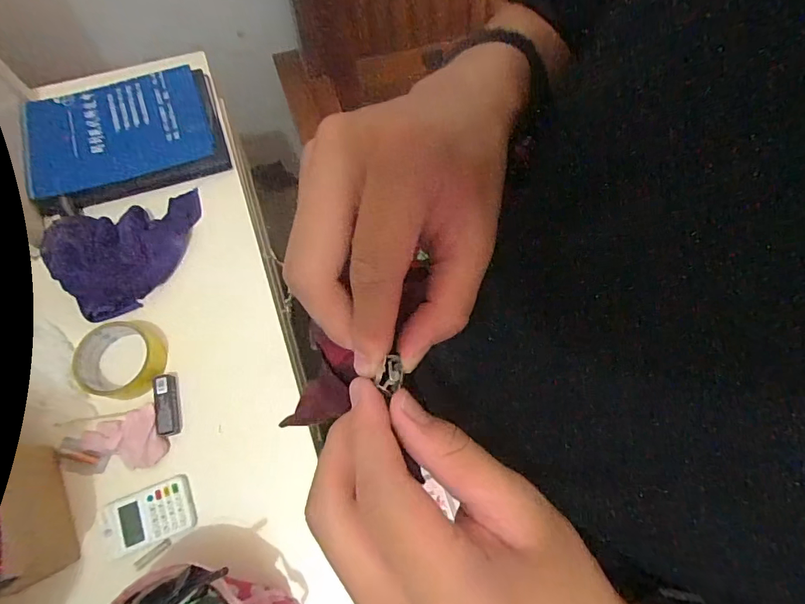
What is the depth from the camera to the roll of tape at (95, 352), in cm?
51.8
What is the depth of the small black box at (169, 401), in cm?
51.1
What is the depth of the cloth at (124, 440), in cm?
49.8
